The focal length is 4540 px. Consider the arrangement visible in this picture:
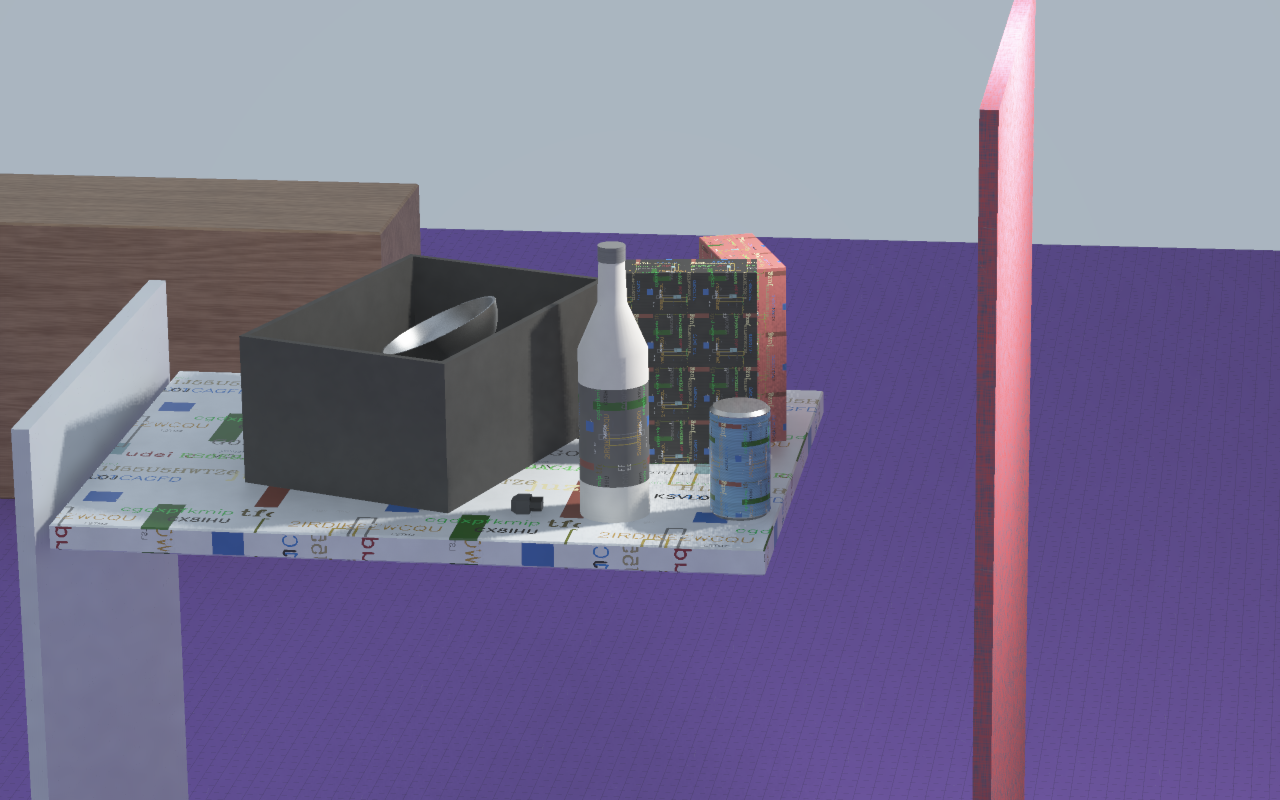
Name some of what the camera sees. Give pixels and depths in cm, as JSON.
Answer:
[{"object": "plug", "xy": [526, 503], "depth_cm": 493.5}, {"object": "box", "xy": [693, 346], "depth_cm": 506.6}]

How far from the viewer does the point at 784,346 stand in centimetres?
515.1

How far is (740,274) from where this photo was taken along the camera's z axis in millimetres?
5040

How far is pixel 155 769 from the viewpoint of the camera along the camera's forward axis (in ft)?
18.005

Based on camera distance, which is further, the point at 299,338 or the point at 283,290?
the point at 283,290

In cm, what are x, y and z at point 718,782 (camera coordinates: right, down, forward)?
(11.6, 56.7, 673.1)

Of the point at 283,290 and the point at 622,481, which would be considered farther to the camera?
the point at 283,290

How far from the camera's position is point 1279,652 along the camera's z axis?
7234 mm

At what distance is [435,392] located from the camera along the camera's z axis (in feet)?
16.121

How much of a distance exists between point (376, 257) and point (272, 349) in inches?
111.68

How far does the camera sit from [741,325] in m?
5.057

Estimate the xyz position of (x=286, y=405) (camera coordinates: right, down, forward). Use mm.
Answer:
(-390, 6, 5008)

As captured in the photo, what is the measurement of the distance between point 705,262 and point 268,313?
2.896 meters

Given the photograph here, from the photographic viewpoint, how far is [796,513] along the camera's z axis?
26.023ft

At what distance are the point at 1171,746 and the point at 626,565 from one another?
2.189m

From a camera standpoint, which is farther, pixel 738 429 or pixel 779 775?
pixel 779 775

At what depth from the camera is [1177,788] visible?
6.687 metres

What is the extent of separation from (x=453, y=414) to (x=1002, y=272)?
623mm
